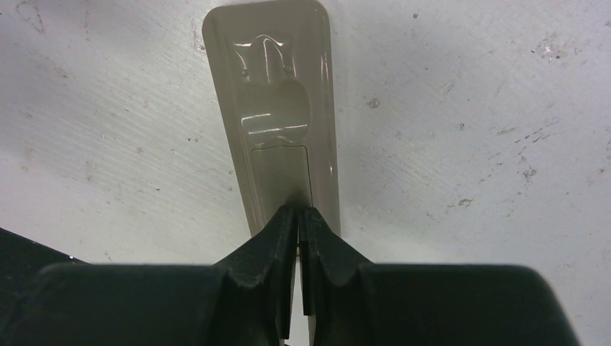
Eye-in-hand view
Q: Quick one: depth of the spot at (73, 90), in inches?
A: 5.9 in
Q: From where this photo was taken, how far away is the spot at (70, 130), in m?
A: 0.161 m
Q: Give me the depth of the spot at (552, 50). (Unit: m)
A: 0.129 m
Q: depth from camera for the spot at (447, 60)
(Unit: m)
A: 0.133 m
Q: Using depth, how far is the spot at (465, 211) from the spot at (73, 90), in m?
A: 0.212 m
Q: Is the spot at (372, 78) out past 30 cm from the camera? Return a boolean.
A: false
